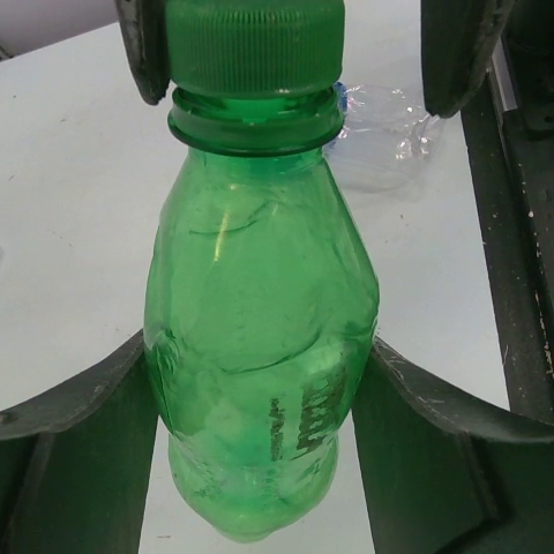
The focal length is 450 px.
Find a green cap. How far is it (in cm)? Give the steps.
Location: (234, 49)
Endpoints: (169, 49), (342, 49)
Size in the image = 342 − 169 = 173 px
Real size ≈ 2.9 cm
Depth = focal length × real size / size in the image = 450 × 2.9 / 173 = 7.5 cm
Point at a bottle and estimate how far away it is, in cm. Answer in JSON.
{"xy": [261, 314], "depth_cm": 9.2}
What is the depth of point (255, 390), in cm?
10.2
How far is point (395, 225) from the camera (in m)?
0.360
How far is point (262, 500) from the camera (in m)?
0.137
